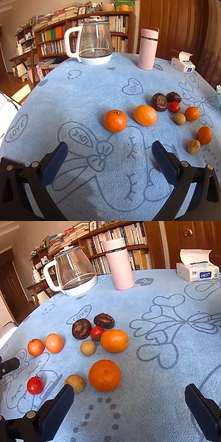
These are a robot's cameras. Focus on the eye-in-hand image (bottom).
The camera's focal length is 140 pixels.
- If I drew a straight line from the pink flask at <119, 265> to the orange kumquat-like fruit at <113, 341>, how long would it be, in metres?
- Best guess: 0.266 metres.
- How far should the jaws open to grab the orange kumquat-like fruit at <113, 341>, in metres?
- I'd say 0.042 metres.
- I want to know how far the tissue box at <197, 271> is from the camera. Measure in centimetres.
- Its depth is about 32.9 centimetres.
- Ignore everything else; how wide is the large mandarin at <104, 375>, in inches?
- It measures about 1.5 inches.
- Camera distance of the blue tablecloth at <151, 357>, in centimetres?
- Maybe 18.8 centimetres.
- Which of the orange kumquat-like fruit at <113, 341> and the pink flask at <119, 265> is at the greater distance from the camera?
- The pink flask, I'd say.
